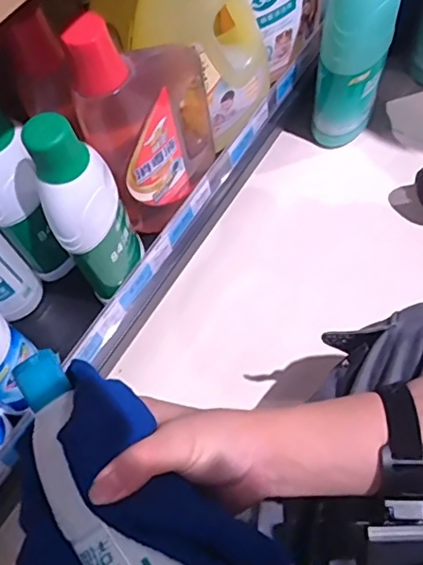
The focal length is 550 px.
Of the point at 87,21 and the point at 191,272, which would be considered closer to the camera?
the point at 87,21

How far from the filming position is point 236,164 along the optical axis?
0.69 metres

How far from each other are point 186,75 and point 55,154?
0.609 feet

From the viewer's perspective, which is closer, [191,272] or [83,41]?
[83,41]

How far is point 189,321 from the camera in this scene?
0.75 meters

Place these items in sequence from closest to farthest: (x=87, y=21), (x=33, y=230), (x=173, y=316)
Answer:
(x=87, y=21), (x=33, y=230), (x=173, y=316)

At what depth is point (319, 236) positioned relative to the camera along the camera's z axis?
790 mm

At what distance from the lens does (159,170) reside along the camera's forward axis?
1.854ft

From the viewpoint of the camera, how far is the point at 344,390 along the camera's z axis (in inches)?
18.03

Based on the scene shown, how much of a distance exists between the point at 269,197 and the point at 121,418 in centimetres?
52.0

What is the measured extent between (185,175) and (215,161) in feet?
0.23

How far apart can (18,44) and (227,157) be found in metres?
0.29

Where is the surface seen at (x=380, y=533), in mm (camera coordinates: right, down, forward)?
(107, 157, 354)

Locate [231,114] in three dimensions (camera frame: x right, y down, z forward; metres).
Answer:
(0.025, -0.209, 0.665)

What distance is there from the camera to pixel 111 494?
30.7cm

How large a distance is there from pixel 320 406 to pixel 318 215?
17.90 inches

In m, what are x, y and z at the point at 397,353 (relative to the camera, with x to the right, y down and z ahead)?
(0.145, 0.054, 0.424)

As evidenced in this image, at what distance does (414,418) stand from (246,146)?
1.455 ft

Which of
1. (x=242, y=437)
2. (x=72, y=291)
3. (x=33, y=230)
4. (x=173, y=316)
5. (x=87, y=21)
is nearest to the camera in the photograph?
(x=242, y=437)

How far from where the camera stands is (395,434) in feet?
1.14

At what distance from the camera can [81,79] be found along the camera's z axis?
1.479 ft

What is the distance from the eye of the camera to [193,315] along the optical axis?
0.76m

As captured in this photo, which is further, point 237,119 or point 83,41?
point 237,119
